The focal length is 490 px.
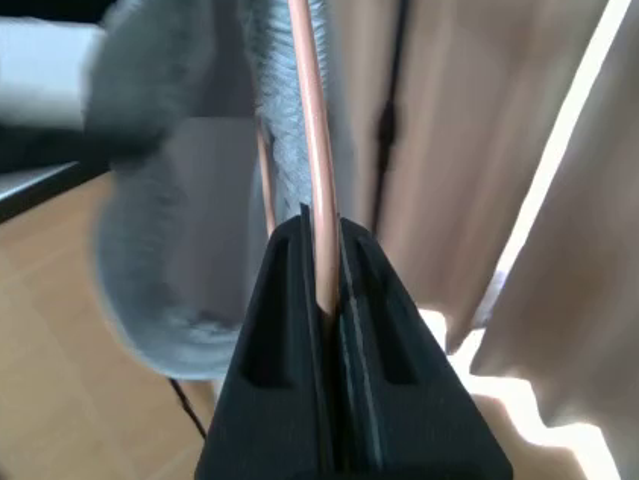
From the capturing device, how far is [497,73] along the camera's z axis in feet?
2.436

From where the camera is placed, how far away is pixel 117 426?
3.760 feet

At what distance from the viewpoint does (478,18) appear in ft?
2.341

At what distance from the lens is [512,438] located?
3.589 ft

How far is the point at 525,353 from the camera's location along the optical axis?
111.4 centimetres

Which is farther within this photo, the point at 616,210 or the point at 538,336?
the point at 538,336

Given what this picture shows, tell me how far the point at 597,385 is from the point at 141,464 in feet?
3.272

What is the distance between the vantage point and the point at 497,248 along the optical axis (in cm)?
97.3

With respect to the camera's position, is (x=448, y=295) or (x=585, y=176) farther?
(x=448, y=295)

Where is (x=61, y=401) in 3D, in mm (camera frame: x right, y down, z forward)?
(-658, 411, 1190)

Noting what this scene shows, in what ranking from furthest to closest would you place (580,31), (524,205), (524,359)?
(524,359) → (524,205) → (580,31)

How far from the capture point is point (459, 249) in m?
1.046

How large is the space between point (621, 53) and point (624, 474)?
0.851 m

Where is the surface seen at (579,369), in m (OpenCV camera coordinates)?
(0.528, 0.266, 1.038)

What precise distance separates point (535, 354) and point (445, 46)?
689 mm

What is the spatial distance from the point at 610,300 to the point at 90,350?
1.204 metres

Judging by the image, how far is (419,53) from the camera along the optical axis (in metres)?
0.830

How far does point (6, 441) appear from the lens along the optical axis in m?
1.129

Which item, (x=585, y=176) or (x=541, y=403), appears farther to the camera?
(x=541, y=403)

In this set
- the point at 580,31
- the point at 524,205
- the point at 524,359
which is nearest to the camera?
the point at 580,31

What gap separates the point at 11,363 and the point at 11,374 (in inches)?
1.30

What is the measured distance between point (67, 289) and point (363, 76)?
1053mm

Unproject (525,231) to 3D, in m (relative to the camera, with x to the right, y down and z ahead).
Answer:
(0.360, -0.015, 0.896)
